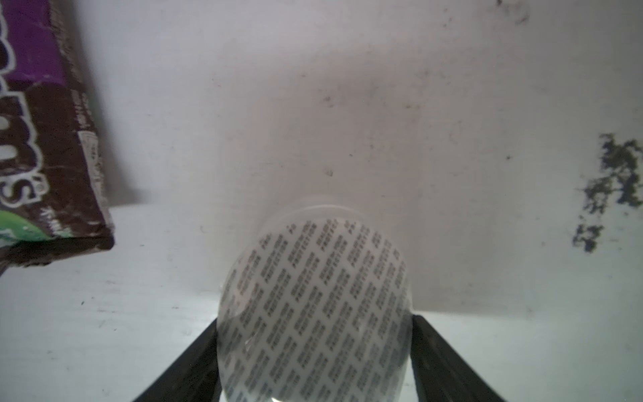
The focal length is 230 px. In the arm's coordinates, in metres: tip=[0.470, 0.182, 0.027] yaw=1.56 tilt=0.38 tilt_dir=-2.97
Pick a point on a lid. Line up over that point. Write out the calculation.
Lid: at (316, 313)
Spot straight below the gripper: (321, 326)
Gap right in the image ≈ 0.000 m
Gap up in the image ≈ 0.018 m
Image right, in the arm's axes = (cos(yaw), sin(yaw)) = (cos(1.56), sin(1.56)) = (0.011, 1.000)
Image up, in the arm's axes = (-sin(yaw), cos(yaw)) = (-1.000, 0.011)
Move = gap right · image right + gap up · image up = 0.000 · (0.011, 1.000) + 0.018 · (-1.000, 0.011) = (-0.018, 0.000) m
Target = tip + move = (0.470, 0.182) + (-0.018, 0.000) = (0.452, 0.182) m
Distance to move = √((-0.018)² + 0.000²) = 0.018 m
Already lined up (within 0.02 m)? 0.018 < 0.02, so yes
